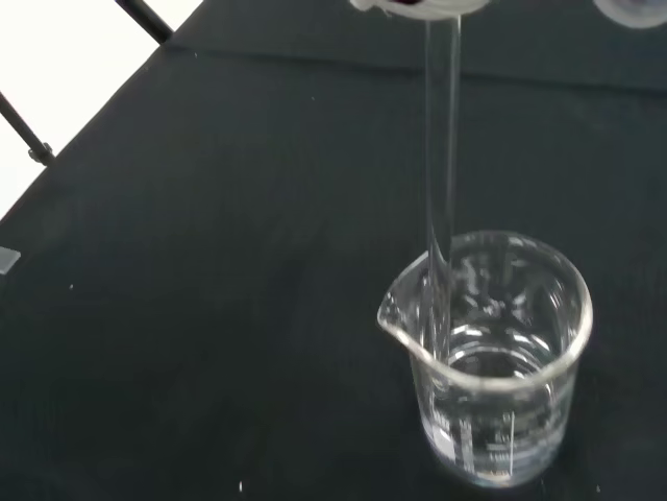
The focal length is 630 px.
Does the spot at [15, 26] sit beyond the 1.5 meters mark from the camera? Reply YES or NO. NO
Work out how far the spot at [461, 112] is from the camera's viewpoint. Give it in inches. 17 inches
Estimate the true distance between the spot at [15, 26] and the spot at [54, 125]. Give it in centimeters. 16 centimeters
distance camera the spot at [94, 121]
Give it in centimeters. 52 centimeters
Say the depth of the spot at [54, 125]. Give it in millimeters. 1063 millimeters
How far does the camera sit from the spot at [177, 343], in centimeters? 36 centimeters
